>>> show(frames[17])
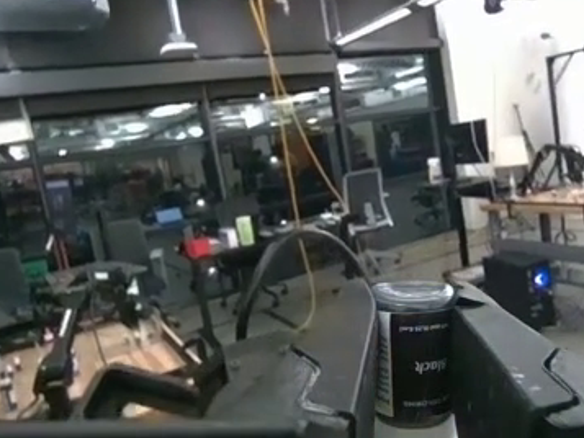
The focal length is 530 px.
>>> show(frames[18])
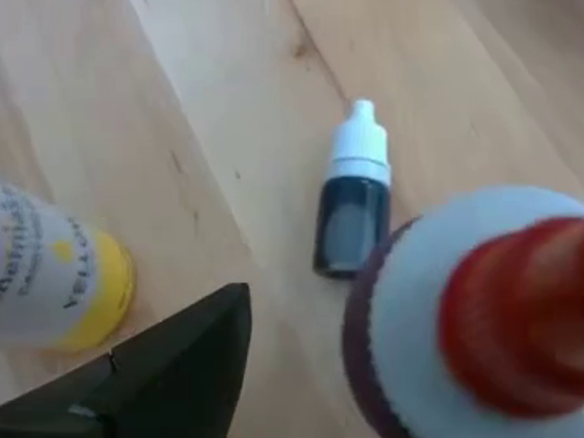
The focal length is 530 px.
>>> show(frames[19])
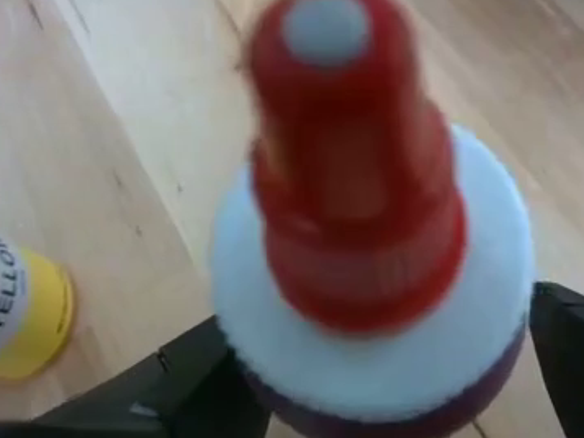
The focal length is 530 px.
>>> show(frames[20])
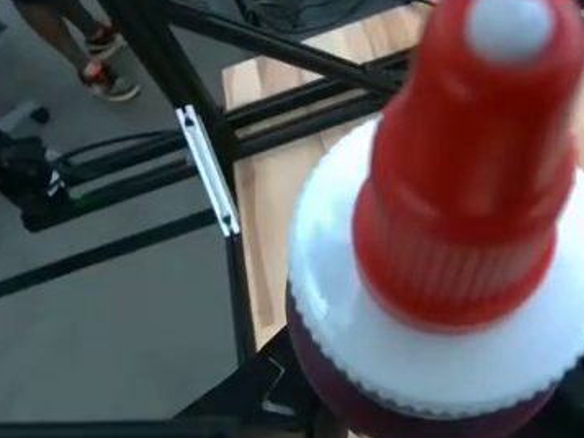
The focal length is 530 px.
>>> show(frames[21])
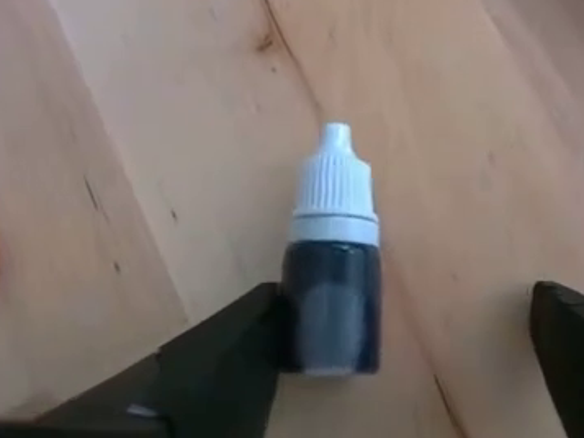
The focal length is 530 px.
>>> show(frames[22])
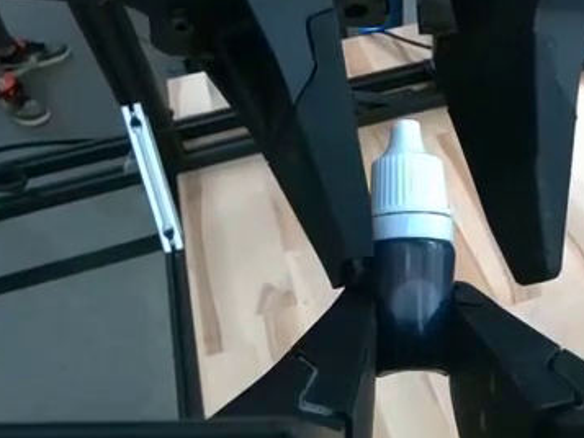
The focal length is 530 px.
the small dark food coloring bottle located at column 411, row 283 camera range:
0.1 m.
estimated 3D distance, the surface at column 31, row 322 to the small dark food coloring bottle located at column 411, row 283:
1.7 m.
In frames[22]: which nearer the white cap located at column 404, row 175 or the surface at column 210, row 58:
The white cap located at column 404, row 175.
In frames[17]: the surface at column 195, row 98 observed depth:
4.5 m.
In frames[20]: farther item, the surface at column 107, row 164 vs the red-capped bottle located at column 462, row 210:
The surface at column 107, row 164.
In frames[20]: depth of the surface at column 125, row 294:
1.8 m.
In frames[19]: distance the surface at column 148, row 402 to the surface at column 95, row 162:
0.1 m.
